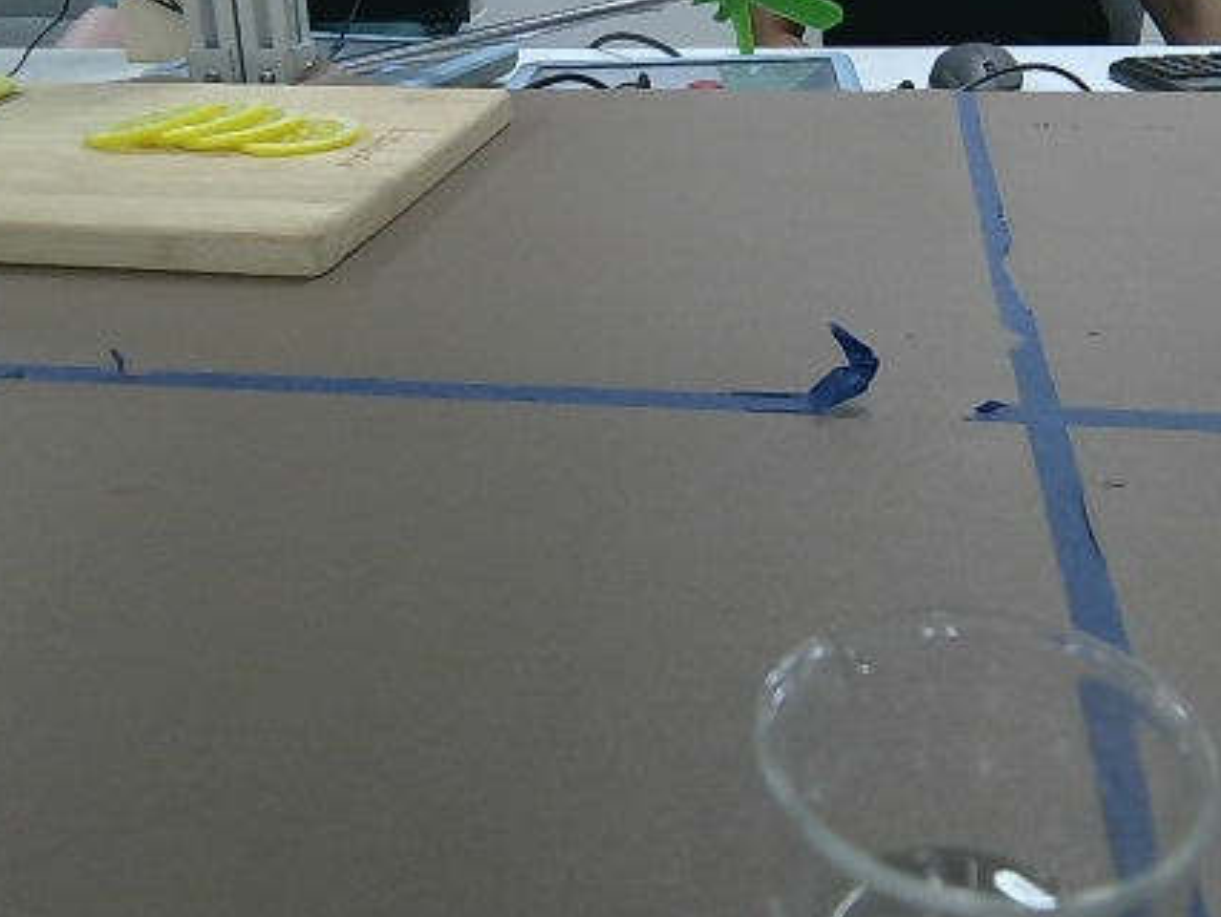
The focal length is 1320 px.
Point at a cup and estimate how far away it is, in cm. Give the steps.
Position in the image: (996, 792)
Edge pixels: (769, 790), (1219, 790)
Apparent span = 1219 − 769 = 450 px
Actual span ≈ 7.5 cm
Depth = focal length × actual span ÷ apparent span = 1320 × 7.5 ÷ 450 = 22.0 cm
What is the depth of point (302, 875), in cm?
21.0
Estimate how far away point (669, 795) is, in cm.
22.5
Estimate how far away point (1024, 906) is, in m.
0.19
